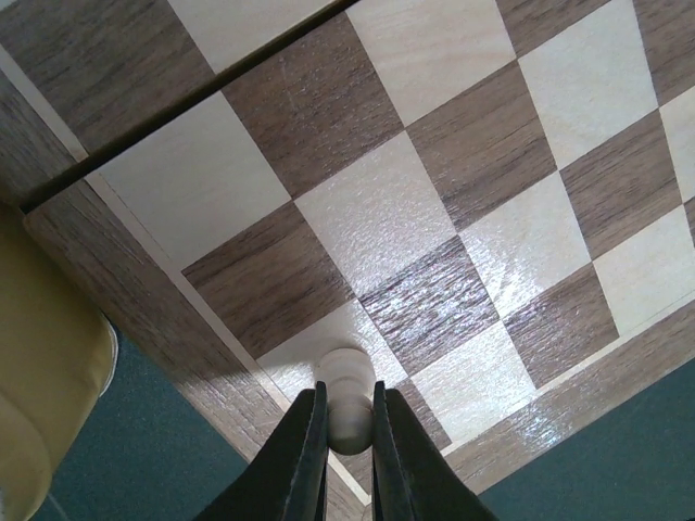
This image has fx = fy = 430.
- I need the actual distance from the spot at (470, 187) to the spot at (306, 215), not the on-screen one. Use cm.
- 4.1 centimetres
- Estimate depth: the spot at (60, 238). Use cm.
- 9.1 centimetres
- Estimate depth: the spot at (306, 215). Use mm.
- 100 millimetres
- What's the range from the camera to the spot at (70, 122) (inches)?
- 3.3 inches
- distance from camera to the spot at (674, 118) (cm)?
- 11.0 centimetres
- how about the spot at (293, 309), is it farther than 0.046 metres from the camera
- yes
